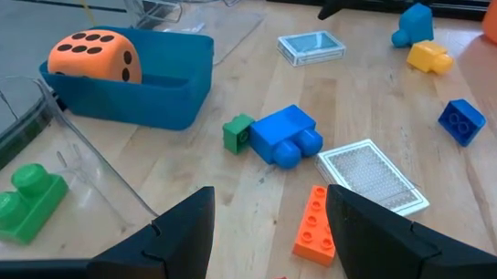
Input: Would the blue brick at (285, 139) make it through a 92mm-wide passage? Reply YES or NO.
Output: YES
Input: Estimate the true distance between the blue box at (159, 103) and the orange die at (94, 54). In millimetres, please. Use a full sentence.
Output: The distance separating the blue box at (159, 103) and the orange die at (94, 54) is roughly 92mm.
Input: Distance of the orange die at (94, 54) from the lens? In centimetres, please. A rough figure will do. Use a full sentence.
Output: Looking through the camera, the orange die at (94, 54) is about 33cm away.
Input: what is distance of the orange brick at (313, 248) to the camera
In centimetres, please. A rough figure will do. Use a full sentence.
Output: The orange brick at (313, 248) is at a depth of 23cm.
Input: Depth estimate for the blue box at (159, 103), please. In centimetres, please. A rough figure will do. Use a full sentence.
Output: Measured from the camera, the blue box at (159, 103) is 33cm away.
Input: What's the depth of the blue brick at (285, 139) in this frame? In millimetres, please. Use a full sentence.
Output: In this image, the depth of the blue brick at (285, 139) is roughly 307mm.
